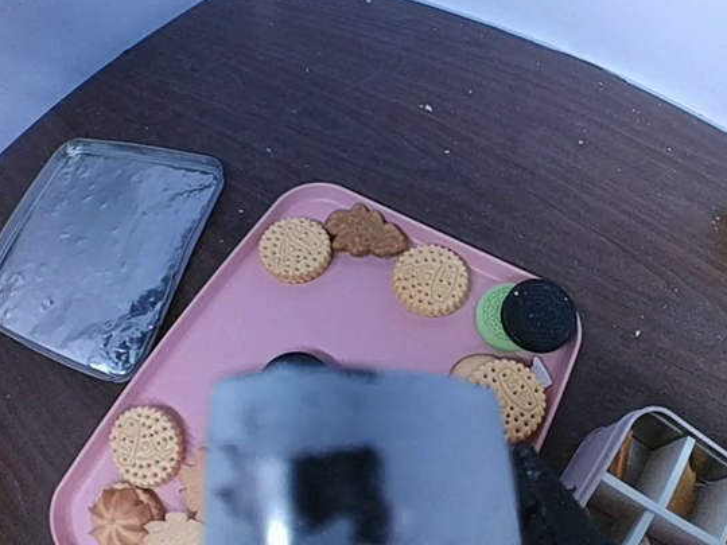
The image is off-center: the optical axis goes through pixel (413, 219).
Q1. Using camera axes x right, y down, z forward, what displacement in centimetres would take the gripper's fingertips to the tan cookie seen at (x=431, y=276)?
A1. (0.9, -1.9, 18.9)

